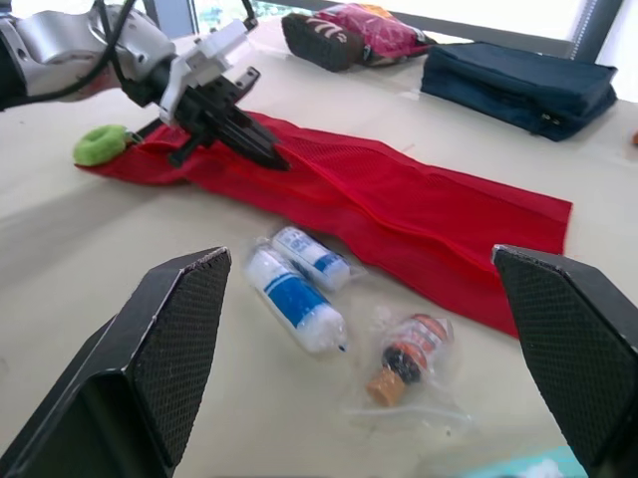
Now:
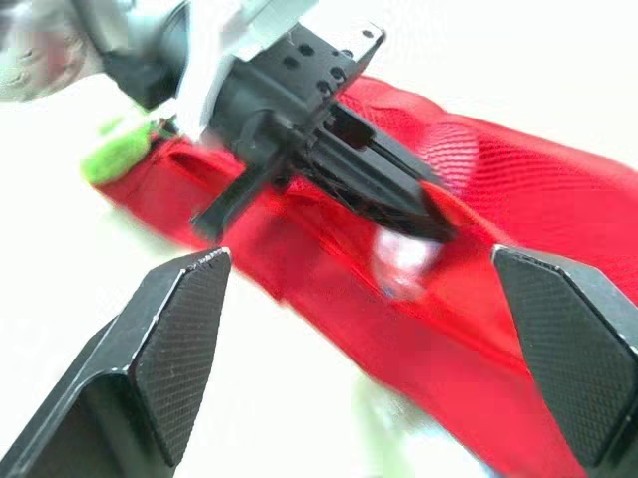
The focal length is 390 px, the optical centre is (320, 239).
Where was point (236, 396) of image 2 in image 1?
hidden
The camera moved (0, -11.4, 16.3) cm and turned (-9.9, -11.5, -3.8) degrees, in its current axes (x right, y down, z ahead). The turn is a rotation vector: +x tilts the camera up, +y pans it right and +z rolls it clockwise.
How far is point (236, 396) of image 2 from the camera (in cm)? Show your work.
Match in image 1: hidden, so can't triangulate
Depth: about 16.9 cm
